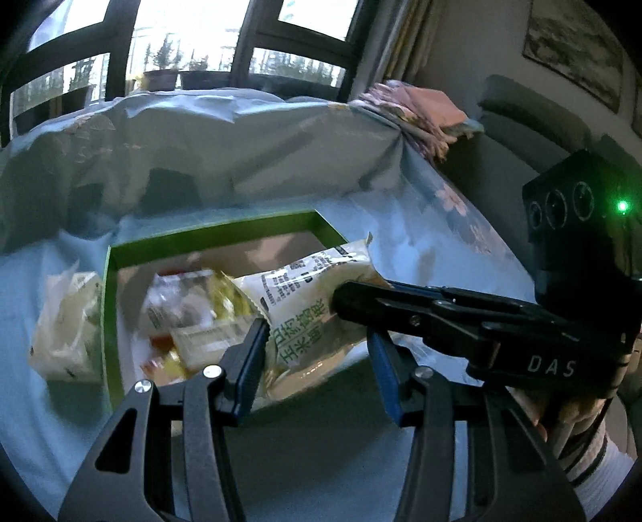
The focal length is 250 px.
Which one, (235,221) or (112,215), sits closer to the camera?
(235,221)

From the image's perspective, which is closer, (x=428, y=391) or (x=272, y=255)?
(x=428, y=391)

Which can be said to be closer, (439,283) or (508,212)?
(439,283)

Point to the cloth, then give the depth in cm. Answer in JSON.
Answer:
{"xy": [241, 137], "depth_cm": 42.6}

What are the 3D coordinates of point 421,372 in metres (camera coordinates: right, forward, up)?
(0.034, 0.073, -0.037)

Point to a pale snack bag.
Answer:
(68, 325)

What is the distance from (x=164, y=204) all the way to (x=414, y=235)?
495 millimetres

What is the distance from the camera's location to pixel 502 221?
641mm

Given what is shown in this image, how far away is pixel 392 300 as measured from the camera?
0.104m

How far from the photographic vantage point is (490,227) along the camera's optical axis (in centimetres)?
62.4

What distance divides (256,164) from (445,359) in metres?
0.477

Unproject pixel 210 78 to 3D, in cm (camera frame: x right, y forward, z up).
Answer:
(-51.4, 81.2, 85.1)

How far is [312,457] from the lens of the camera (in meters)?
0.163

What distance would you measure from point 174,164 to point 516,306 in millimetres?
513

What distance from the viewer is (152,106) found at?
0.318 m

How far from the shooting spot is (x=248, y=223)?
0.285m

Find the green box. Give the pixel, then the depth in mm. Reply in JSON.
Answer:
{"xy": [209, 235], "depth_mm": 263}

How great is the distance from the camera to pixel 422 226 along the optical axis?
1.776ft

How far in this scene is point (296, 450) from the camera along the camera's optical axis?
6.53 inches

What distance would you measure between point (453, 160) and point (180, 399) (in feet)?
3.229
